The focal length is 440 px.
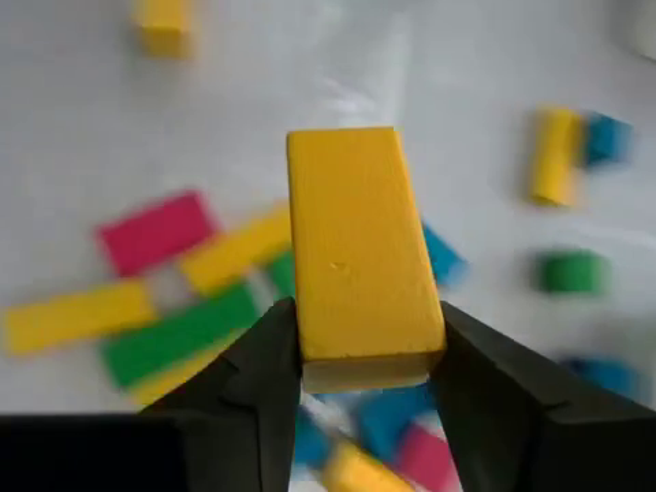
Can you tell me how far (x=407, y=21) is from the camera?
1.122ft

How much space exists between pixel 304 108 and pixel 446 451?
242 mm

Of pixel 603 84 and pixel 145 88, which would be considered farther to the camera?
pixel 603 84

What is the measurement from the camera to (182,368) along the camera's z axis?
249 mm

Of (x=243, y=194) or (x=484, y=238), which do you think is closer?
(x=243, y=194)

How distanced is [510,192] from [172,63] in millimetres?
260

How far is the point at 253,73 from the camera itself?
305mm

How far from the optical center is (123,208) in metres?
0.27

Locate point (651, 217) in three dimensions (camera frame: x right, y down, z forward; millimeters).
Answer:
(266, -23, 369)

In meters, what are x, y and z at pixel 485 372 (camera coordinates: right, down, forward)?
(0.026, 0.021, 0.073)

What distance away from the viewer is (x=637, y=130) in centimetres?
38.1

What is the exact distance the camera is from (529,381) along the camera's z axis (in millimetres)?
66

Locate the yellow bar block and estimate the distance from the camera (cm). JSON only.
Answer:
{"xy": [358, 246], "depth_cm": 9.7}

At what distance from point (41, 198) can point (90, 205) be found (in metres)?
0.03

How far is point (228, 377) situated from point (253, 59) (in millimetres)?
284

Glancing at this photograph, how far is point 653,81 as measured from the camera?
0.39 meters

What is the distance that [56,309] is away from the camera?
23.8 cm

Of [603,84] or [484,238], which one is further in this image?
[603,84]
